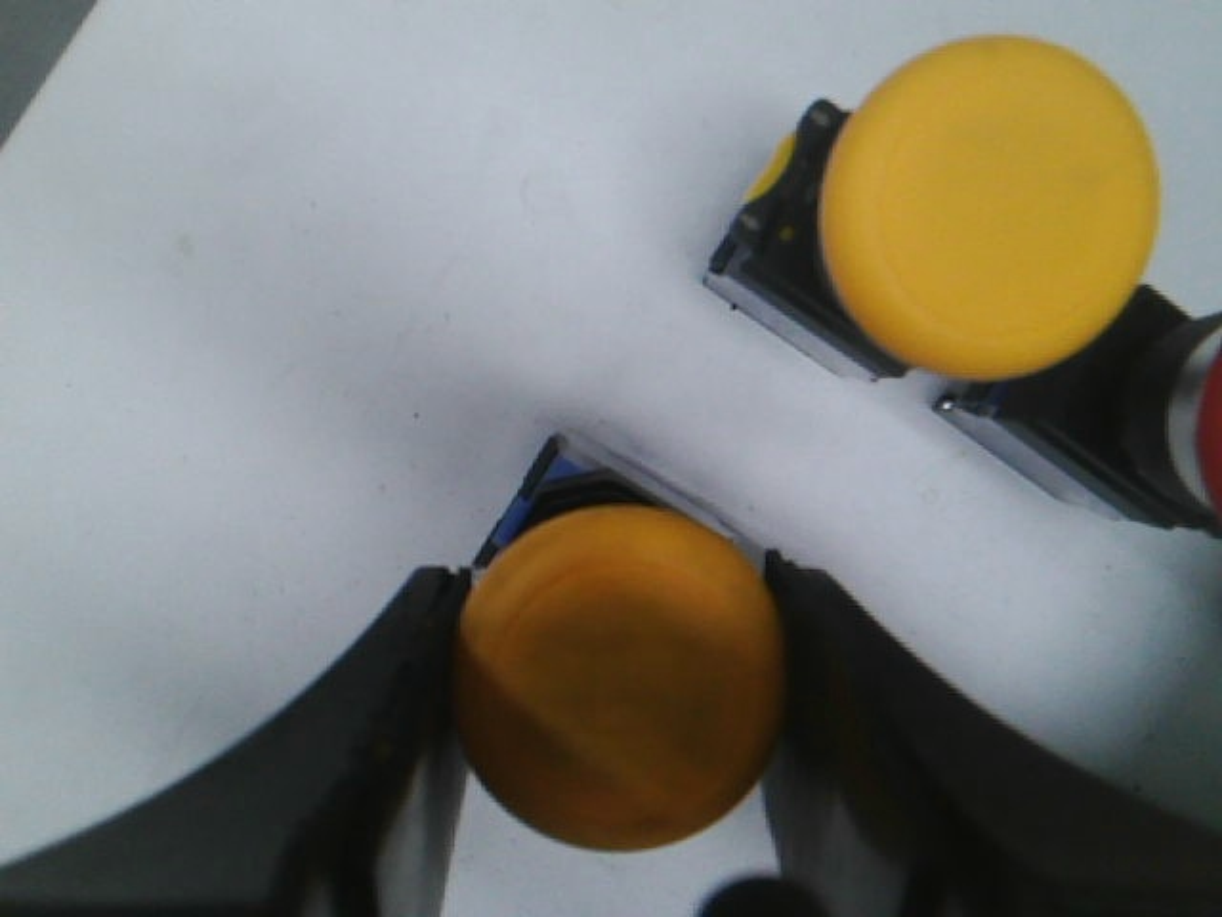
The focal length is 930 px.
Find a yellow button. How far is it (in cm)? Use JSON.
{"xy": [990, 199], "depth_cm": 10.5}
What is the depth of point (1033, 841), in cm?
6.4
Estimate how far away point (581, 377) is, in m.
0.179
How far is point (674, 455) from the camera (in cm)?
18.1
